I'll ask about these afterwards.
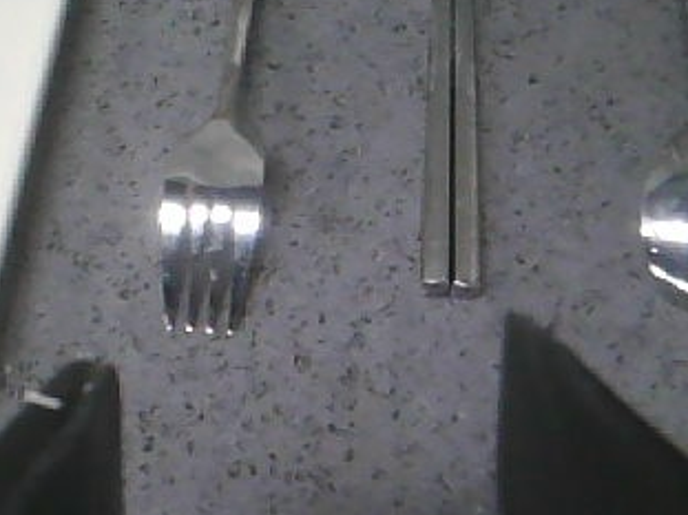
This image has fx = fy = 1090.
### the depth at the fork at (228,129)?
276 mm.

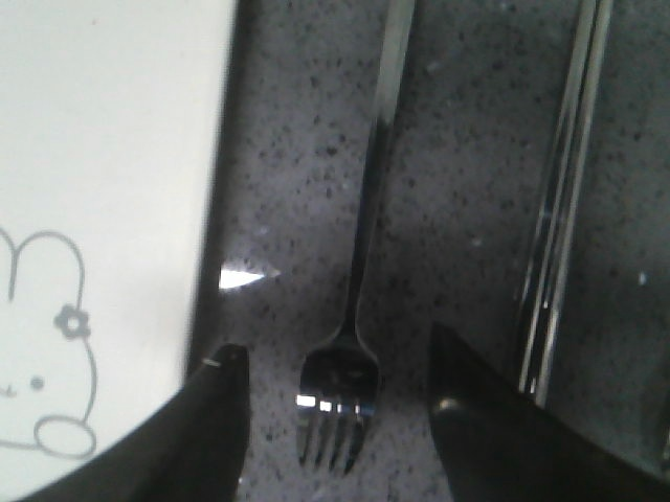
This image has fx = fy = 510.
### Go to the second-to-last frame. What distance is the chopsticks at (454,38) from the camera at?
293 mm.

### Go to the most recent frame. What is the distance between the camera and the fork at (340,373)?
164 mm.

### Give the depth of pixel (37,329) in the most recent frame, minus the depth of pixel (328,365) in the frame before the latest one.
-85 mm.

